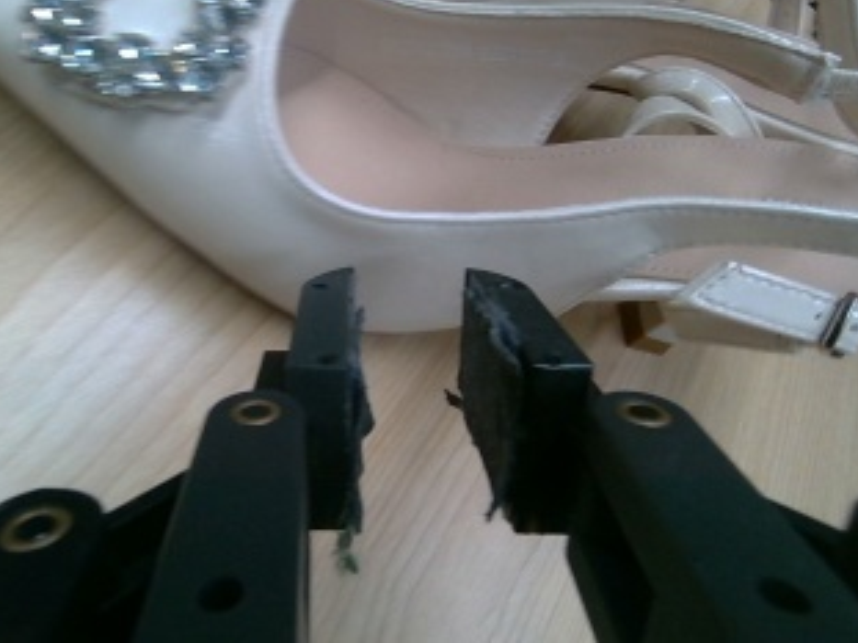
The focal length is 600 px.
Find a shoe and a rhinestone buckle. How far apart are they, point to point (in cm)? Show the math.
Shoe: at (365, 161), depth ~ 16.3 cm
Rhinestone buckle: at (125, 73), depth ~ 11.0 cm
Gap across the image ~ 4.6 cm
Depth gap = 16.3 - 11.0 = 5.3 cm
Straight-line distance = sqrt(gap across the image**2 + depth gap**2) = sqrt(4.6**2 + 5.3**2) = 7.0 cm
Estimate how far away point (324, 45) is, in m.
0.163
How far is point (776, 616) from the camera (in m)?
0.046
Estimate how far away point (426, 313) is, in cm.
12.6
